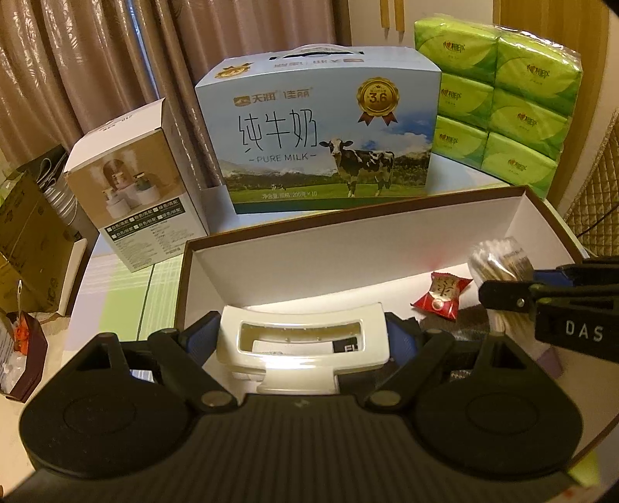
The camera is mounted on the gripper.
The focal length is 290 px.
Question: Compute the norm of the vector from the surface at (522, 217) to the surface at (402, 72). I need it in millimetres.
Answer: around 201 mm

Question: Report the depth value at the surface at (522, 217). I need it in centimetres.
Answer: around 24.5 cm

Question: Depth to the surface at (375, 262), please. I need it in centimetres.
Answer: around 28.0 cm

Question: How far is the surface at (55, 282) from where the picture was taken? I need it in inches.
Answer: around 30.0 in

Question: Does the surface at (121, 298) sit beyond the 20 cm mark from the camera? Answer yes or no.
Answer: yes

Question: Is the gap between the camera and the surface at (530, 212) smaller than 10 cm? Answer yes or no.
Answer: no

